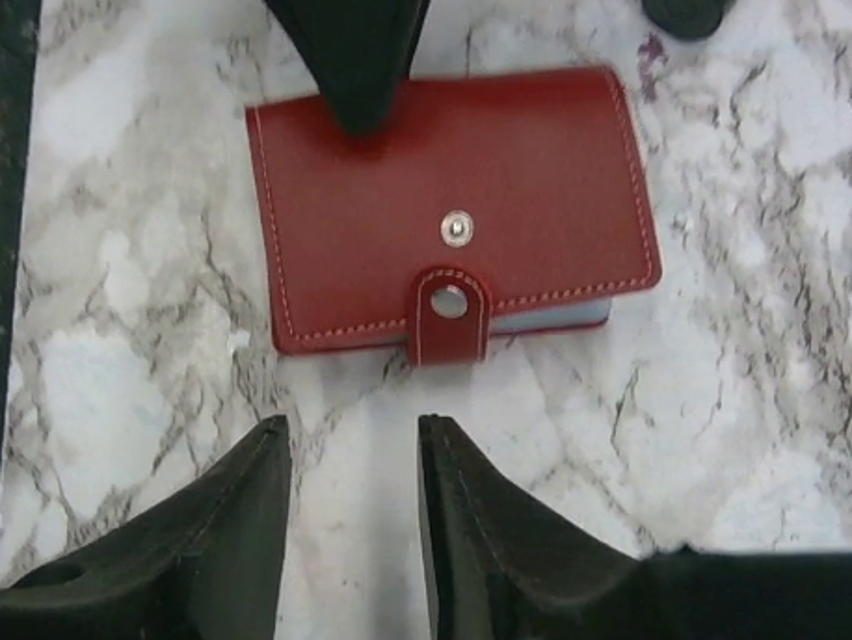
> Find the depth of the small metal snap at (x=447, y=302).
18.8 cm.
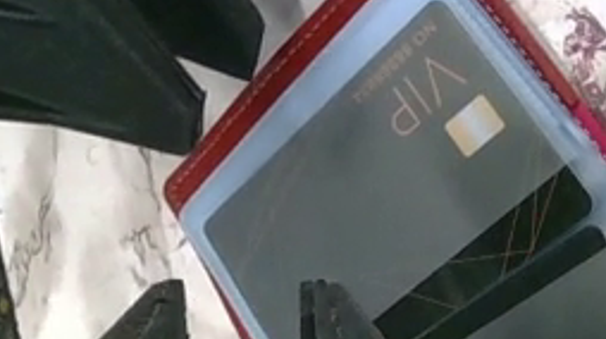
> Find the depth of the grey VIP card at (x=428, y=149).
19.6 cm.
